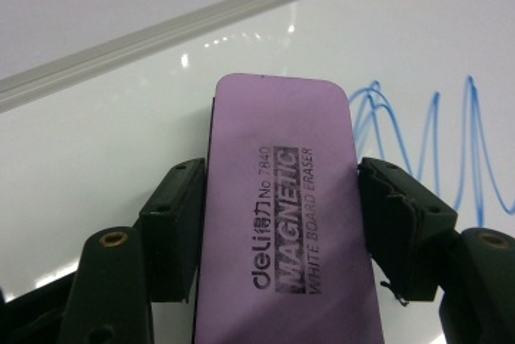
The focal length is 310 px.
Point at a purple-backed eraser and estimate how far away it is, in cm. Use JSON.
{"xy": [288, 288], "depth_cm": 7.6}
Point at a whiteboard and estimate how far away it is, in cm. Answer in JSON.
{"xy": [62, 162], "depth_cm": 12.6}
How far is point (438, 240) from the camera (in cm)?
6.6
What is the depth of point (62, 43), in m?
0.17
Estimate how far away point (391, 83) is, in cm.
15.9
